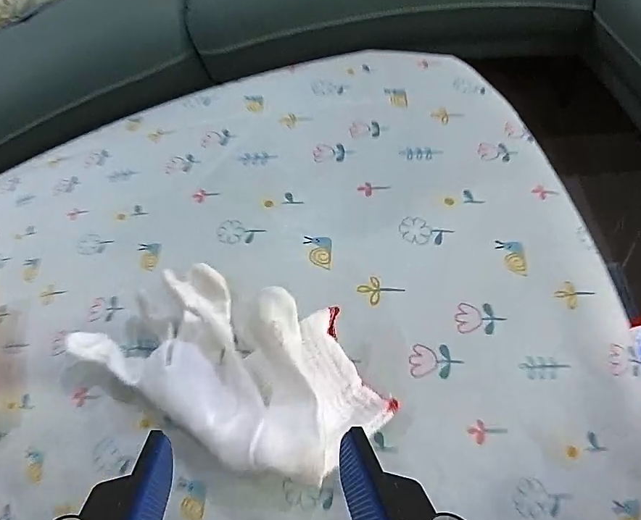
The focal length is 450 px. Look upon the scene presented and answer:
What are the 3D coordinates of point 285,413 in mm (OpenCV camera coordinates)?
(-12, 54, 152)

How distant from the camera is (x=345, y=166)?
25.7 cm

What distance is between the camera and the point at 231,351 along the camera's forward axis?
0.19 m

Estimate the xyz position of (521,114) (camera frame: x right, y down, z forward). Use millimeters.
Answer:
(440, -326, 877)

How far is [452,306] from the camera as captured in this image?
0.661 feet

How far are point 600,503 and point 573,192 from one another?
75.2 centimetres

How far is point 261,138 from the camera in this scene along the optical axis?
0.925ft

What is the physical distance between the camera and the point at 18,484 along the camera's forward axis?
180mm

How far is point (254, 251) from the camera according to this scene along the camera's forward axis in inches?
9.23

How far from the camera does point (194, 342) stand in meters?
0.19

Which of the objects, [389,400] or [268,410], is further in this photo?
[389,400]

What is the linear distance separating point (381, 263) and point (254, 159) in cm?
10.8

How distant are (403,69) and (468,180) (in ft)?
0.38

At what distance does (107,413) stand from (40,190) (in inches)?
8.12

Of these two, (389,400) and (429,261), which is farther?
(429,261)

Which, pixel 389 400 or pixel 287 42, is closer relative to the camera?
pixel 389 400

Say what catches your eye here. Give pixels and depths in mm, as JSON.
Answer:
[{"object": "white glove", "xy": [238, 374], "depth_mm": 176}]

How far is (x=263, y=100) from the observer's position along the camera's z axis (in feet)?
1.00
